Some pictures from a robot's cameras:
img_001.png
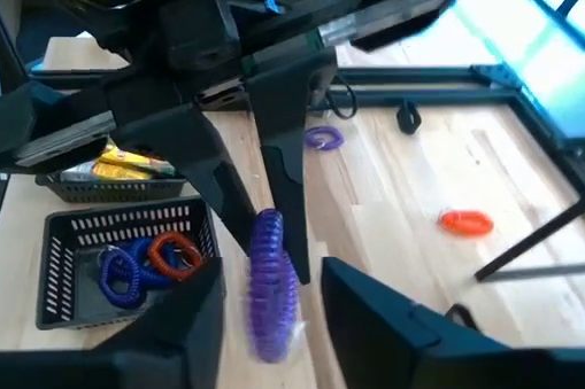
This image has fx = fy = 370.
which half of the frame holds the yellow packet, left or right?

left

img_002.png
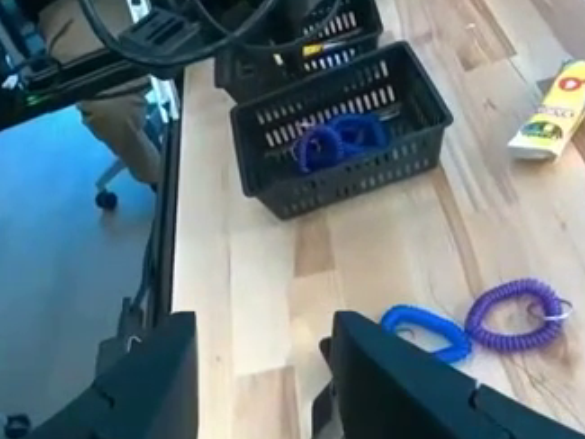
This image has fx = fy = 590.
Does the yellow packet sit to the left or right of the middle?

right

